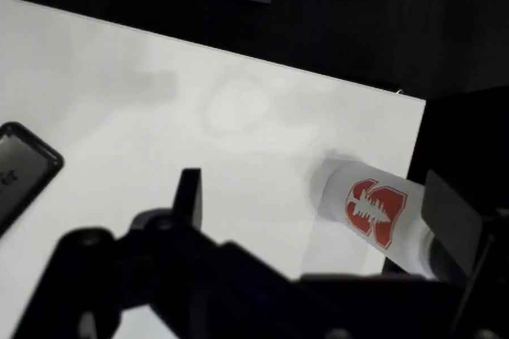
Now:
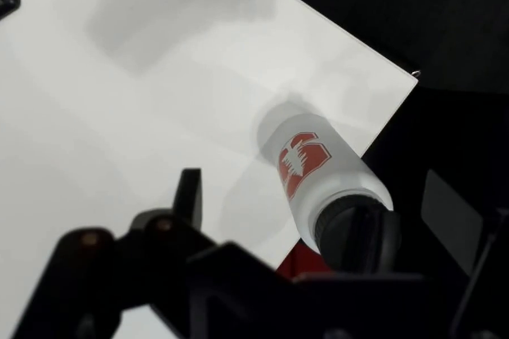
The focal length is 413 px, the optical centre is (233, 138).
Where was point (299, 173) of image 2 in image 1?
[385, 219]
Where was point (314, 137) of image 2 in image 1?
[374, 182]
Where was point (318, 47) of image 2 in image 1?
[334, 103]
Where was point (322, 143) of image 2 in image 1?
[387, 185]
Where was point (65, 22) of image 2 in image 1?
[108, 164]
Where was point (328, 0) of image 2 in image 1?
[286, 55]
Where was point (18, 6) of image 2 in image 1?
[63, 164]
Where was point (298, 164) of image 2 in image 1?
[377, 212]
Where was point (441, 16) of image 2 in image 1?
[385, 35]
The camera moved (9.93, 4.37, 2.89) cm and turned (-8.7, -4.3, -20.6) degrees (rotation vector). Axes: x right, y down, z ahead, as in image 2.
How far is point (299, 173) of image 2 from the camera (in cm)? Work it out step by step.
Same point in image 1: (385, 219)
Lens distortion: small
Corrected for the turn = (385, 219) rotated by (8.7, 4.3, 20.6) degrees = (388, 211)
Parallax in x = 388 - 299 = 89 px
Pixels from centre = 388 - 233 = 155 px
Depth = (focal length · move right - pixels from centre · move ahead) / parallax = (413 · 9.93 - 155 · 2.89) / 89 = (4101.09 - 447.95) / 89 = 3653.14 / 89 = 41.0 cm
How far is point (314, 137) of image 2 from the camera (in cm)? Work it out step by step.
Same point in image 1: (374, 182)
Lens distortion: small
Corrected for the turn = (374, 182) rotated by (8.7, 4.3, 20.6) degrees = (393, 174)
Parallax in x = 393 - 314 = 79 px
Pixels from centre = 393 - 233 = 160 px
Depth = (focal length · move right - pixels from centre · move ahead) / parallax = (413 · 9.93 - 160 · 2.89) / 79 = (4101.09 - 462.4) / 79 = 3638.69 / 79 = 46.1 cm
